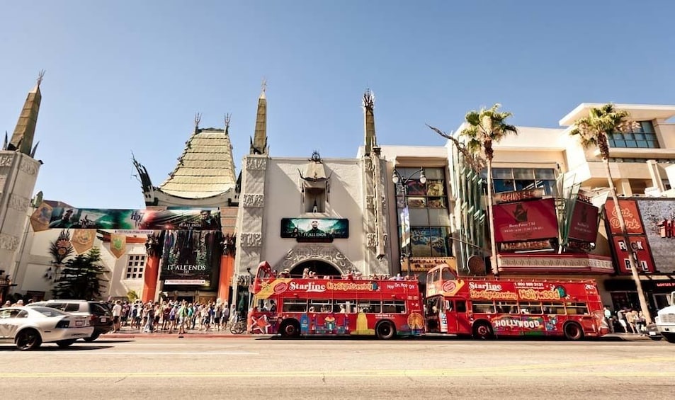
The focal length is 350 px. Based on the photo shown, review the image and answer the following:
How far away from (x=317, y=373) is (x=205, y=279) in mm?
33375

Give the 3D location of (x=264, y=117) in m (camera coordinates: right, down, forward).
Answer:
(-7.18, -8.16, 34.25)

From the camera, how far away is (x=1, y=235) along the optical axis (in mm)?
29156

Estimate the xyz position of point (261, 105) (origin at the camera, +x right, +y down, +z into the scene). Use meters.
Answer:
(-7.73, -9.59, 35.16)

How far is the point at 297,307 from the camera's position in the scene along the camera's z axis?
1862cm

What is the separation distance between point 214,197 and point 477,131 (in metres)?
43.3

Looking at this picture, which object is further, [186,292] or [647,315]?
[186,292]

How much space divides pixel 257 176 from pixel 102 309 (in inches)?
690

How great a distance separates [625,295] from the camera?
93.6 feet

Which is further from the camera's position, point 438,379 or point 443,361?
point 443,361

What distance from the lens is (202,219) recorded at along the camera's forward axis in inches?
2056

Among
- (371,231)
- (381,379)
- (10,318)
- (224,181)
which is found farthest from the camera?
(224,181)

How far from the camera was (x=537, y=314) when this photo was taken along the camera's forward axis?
1853cm

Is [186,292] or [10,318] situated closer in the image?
[10,318]

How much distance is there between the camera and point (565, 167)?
37.2 meters

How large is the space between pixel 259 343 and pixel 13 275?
38.6m

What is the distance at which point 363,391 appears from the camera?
570 cm

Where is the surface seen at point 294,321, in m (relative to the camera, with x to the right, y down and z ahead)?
(-2.28, 6.43, 18.36)

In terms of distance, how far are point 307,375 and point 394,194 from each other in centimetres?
2615

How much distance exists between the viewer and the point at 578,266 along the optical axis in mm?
26797

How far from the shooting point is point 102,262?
41.5 meters

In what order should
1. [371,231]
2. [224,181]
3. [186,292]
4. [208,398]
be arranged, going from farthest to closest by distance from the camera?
[224,181] → [186,292] → [371,231] → [208,398]

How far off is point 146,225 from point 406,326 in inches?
1839
